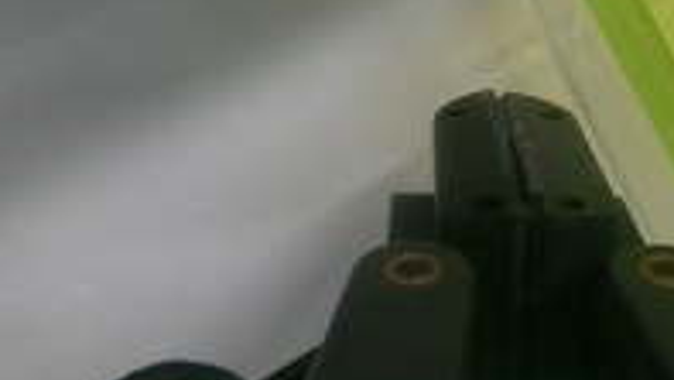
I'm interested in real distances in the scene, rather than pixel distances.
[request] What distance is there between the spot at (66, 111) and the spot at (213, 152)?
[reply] about 22 mm
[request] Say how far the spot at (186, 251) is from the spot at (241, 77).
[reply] about 29 mm
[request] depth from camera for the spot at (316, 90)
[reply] about 125 mm
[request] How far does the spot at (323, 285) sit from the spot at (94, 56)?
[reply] about 50 mm
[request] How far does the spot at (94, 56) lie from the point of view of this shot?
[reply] about 118 mm
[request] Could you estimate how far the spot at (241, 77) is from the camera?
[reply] about 122 mm
